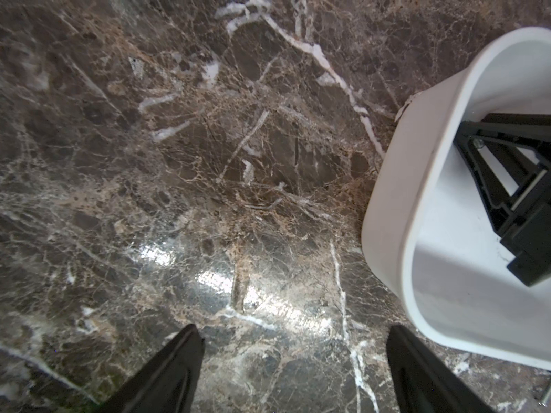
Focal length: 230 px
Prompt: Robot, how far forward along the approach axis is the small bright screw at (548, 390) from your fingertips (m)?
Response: Along the gripper's pointing direction, the small bright screw at (548, 390) lies ahead of the fingertips by 0.087 meters.

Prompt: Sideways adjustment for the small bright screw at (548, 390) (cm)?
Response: Centering the tool tip on the small bright screw at (548, 390) calls for a sideways translation of 29.5 centimeters right.

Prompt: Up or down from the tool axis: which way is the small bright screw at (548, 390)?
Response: In the gripper's frame, pointing straight at the small bright screw at (548, 390) requires the gripper to move down.

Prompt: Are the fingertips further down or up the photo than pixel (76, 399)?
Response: The fingertips are further up in the photo.

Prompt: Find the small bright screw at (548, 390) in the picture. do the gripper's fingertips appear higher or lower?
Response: The gripper's fingertips are higher in the picture.

